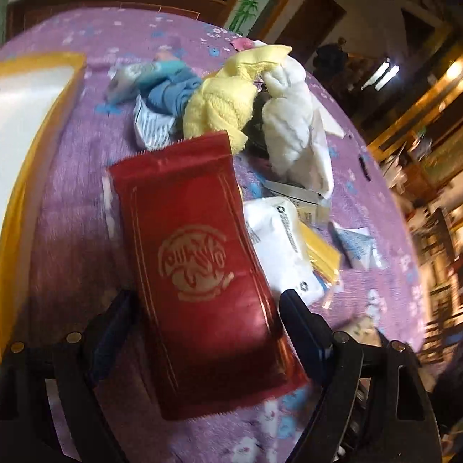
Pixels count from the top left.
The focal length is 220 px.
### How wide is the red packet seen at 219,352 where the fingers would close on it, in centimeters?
6.0 cm

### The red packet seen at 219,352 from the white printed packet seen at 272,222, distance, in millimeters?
84 mm

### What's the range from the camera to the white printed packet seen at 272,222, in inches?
5.3 in

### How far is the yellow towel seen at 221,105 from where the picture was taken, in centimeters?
12.4 cm

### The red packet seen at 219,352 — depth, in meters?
0.090 m

